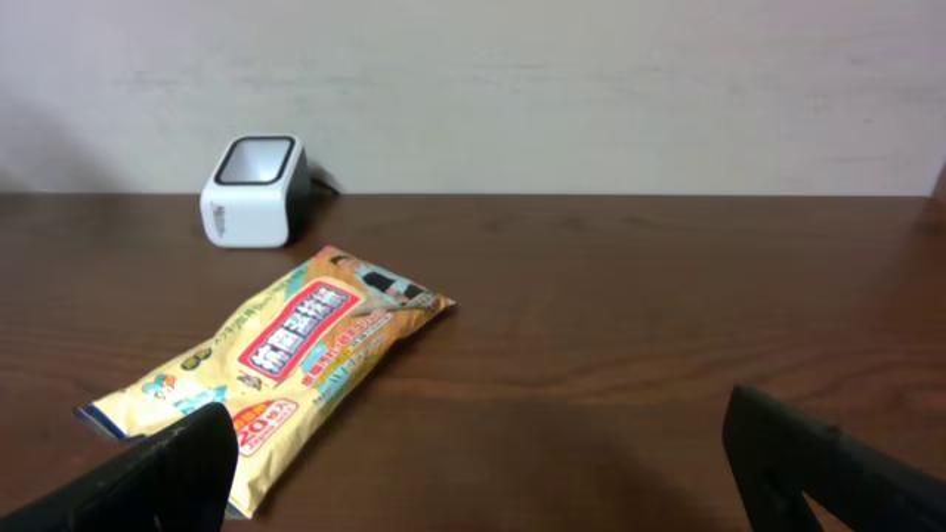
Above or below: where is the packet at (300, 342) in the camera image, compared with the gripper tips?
Above

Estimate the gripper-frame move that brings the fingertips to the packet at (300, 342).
10.9 cm left, 10.3 cm down, 18.7 cm forward

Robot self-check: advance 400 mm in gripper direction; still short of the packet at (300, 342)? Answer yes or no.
No

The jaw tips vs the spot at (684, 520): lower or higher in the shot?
Higher

